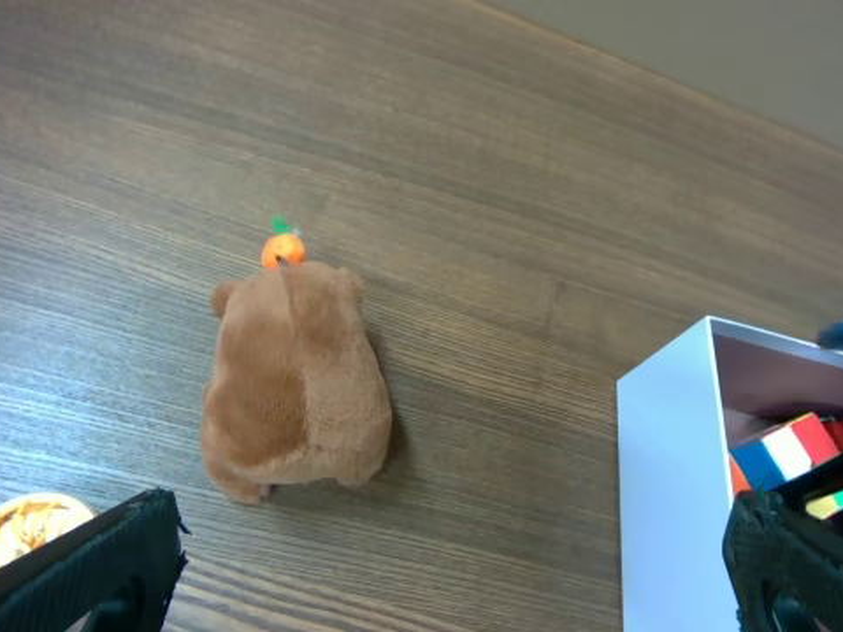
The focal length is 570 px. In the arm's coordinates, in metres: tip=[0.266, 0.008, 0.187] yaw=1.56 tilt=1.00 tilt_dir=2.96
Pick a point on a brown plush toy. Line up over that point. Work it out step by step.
Brown plush toy: at (297, 423)
Where the gripper would land: (338, 596)
Gap right in the picture ~ -0.029 m
Gap up in the picture ~ 0.055 m
Picture right, in the arm's axes = (cos(yaw), sin(yaw)) = (cos(1.56), sin(1.56)) = (0.011, 1.000)
Picture up, in the arm's axes = (-sin(yaw), cos(yaw)) = (-1.000, 0.011)
Move = gap right * picture right + gap up * picture up = -0.029 * (0.011, 1.000) + 0.055 * (-1.000, 0.011) = (-0.055, -0.028) m
Target = tip + move = (0.266, 0.008) + (-0.055, -0.028) = (0.211, -0.020) m
Distance to move = sqrt((-0.055)**2 + (-0.028)**2) = 0.062 m
Lined up before the move (within 0.02 m)? 0.062 >= 0.02, so no
